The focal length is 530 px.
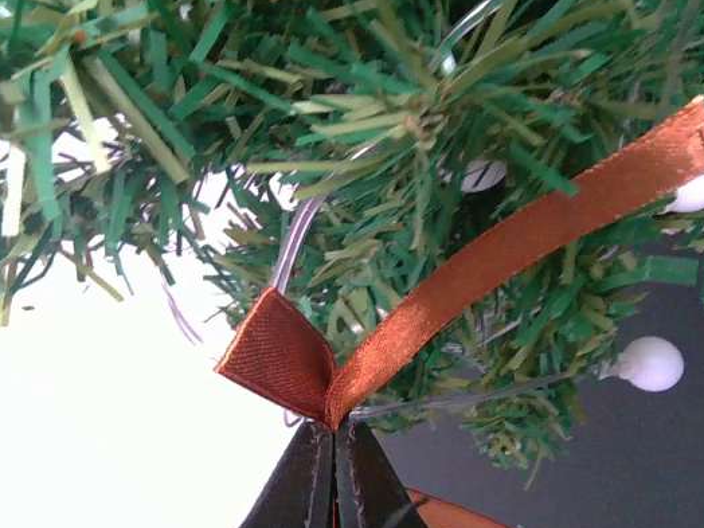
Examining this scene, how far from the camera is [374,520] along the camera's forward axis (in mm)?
60

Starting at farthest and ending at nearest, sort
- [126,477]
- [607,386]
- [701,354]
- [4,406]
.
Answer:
[126,477]
[4,406]
[607,386]
[701,354]

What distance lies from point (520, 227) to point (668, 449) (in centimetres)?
24.3

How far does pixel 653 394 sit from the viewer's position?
0.288m

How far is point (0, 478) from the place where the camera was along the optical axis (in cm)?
39.9

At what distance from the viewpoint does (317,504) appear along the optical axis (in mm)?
66

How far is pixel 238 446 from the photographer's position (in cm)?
48.2

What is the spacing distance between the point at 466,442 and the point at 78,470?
0.317 metres

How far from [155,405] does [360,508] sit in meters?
0.441

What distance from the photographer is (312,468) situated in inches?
2.87

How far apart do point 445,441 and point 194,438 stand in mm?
221

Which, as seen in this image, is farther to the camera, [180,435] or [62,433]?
[180,435]

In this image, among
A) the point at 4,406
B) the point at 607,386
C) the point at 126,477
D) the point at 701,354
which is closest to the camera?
the point at 701,354

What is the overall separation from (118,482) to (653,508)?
39.2cm

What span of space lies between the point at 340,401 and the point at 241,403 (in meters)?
0.416

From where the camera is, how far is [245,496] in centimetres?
47.8

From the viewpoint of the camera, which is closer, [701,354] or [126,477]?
[701,354]

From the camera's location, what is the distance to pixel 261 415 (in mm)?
498

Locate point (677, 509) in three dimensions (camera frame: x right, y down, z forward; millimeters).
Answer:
(173, 130, 281)

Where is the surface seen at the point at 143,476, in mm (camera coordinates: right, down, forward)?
(-179, 182, 442)

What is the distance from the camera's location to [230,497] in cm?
47.1

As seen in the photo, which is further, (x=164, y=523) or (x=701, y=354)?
(x=164, y=523)

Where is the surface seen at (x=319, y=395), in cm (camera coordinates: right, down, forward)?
(-0.6, 2.5, 10.1)
